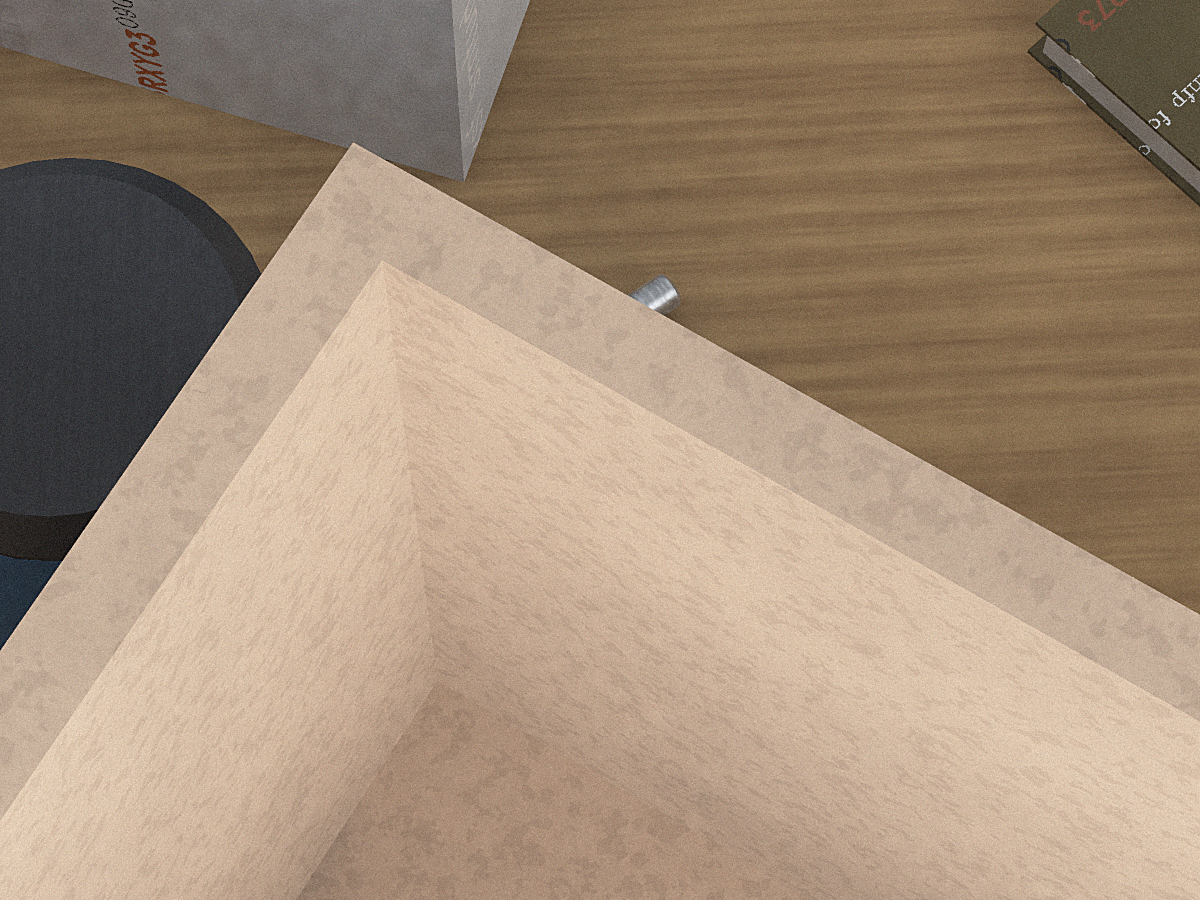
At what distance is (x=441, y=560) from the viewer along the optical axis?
1.517ft

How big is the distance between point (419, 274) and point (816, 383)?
18.7cm

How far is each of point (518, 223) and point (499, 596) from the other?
0.111 meters

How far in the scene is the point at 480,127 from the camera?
21.95 inches

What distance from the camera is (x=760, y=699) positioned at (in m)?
0.435

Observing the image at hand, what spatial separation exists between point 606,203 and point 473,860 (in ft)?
0.378

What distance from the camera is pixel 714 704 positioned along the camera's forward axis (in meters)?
0.449

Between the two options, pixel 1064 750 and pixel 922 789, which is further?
pixel 922 789

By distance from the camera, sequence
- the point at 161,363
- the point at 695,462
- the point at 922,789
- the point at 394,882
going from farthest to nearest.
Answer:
the point at 394,882 → the point at 922,789 → the point at 161,363 → the point at 695,462

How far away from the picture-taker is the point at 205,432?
1.185 feet

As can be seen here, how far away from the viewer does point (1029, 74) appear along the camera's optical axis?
22.30 inches

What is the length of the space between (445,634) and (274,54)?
103 millimetres

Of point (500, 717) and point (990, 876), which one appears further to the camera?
point (500, 717)

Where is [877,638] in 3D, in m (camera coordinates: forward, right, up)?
(0.386, 0.032, -0.022)

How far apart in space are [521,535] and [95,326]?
63mm

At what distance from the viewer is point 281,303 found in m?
0.367

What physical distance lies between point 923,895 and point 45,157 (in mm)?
199

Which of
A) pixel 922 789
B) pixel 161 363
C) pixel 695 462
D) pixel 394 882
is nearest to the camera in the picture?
pixel 695 462

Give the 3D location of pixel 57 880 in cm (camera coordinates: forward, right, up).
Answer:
(37.9, -6.2, -4.9)

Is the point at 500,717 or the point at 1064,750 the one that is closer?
the point at 1064,750

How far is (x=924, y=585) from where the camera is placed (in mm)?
362

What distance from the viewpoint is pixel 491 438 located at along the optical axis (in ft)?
1.319

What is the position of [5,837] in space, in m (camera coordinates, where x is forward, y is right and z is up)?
(0.351, -0.063, -0.041)
